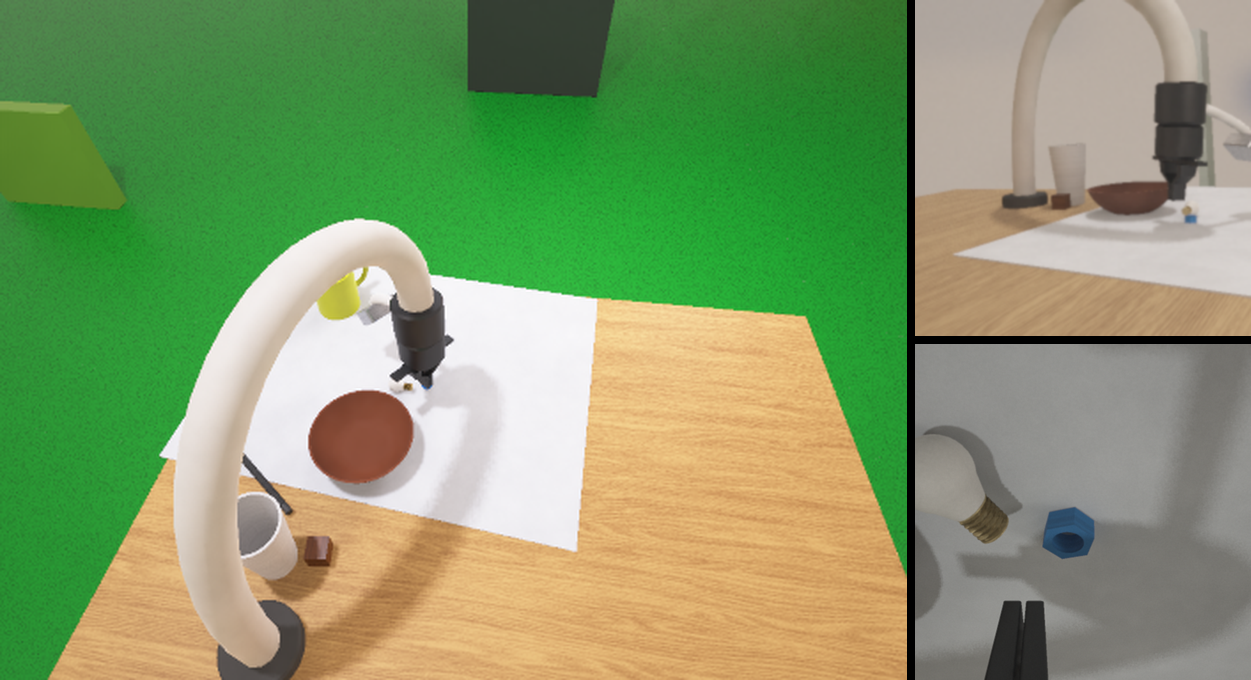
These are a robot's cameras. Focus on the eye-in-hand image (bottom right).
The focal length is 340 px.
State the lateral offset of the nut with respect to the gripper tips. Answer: Right: 1.4 centimetres.
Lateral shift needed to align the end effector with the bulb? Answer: Left: 1.7 centimetres.
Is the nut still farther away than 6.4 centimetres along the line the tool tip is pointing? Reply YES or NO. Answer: NO.
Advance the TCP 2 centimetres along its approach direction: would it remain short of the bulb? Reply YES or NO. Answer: NO.
